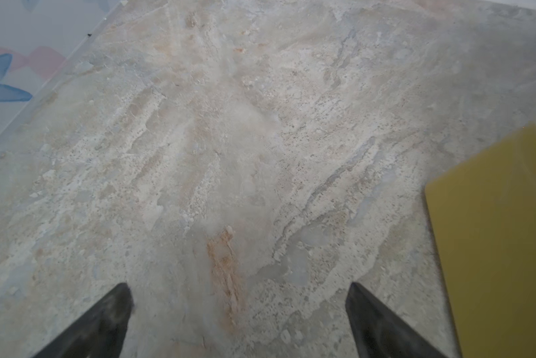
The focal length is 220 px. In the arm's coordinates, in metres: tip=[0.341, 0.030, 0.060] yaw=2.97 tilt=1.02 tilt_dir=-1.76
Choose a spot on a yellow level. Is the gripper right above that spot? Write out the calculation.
Yellow level: at (496, 238)
Going straight down, the gripper lands at: (238, 297)
Offset right in the image: about 0.138 m
Offset up in the image: about 0.024 m
Image right, in the arm's axes = (cos(yaw), sin(yaw)) = (cos(2.97), sin(2.97)) = (-0.985, 0.171)
Image up, in the arm's axes = (-sin(yaw), cos(yaw)) = (-0.171, -0.985)
Move = offset right * image right + offset up * image up = 0.138 * (-0.985, 0.171) + 0.024 * (-0.171, -0.985) = (-0.140, 0.000) m
Goal = tip + move = (0.341, 0.030) + (-0.140, 0.000) = (0.201, 0.030) m
Length of the move = sqrt((-0.140)^2 + 0.000^2) = 0.140 m
Lined up (within 0.02 m)? 0.140 >= 0.02, so no
